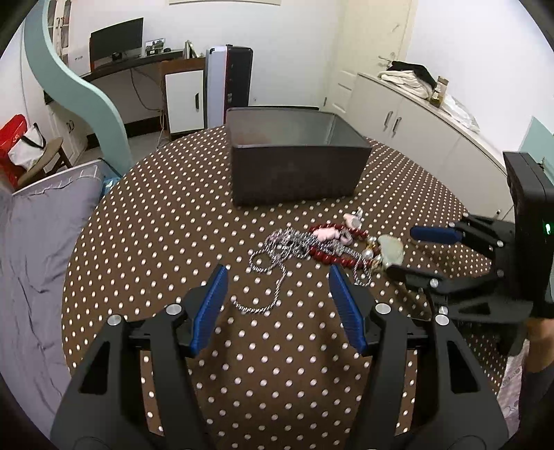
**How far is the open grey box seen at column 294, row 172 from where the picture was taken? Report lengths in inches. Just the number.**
7.6

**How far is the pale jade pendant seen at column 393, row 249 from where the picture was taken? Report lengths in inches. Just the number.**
7.3

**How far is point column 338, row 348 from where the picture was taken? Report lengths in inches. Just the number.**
5.0

